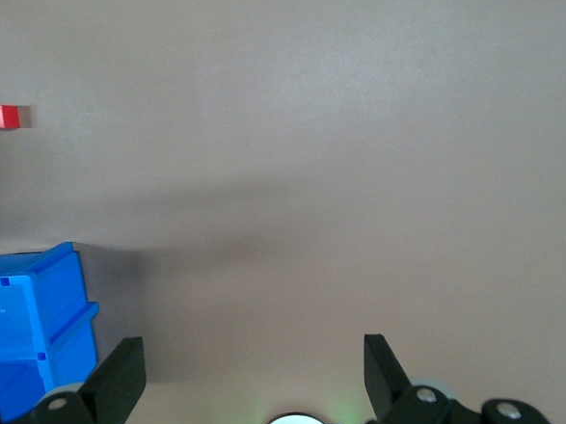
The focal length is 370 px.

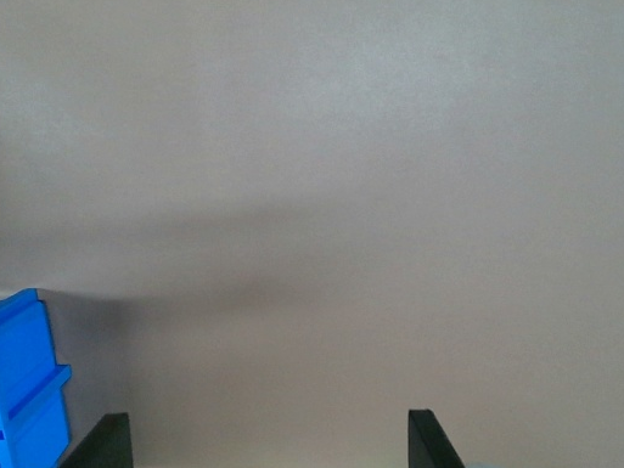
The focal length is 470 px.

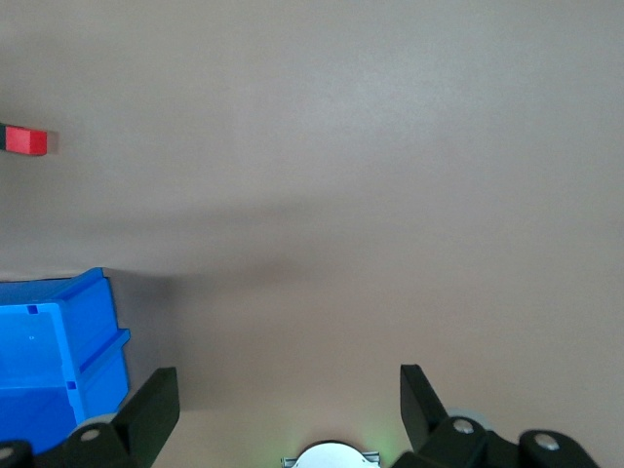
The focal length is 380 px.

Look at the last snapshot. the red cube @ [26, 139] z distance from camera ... 55 cm
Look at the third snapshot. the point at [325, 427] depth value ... 70 cm
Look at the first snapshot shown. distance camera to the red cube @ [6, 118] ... 56 cm
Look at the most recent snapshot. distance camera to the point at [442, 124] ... 56 cm
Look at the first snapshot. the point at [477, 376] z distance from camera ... 68 cm
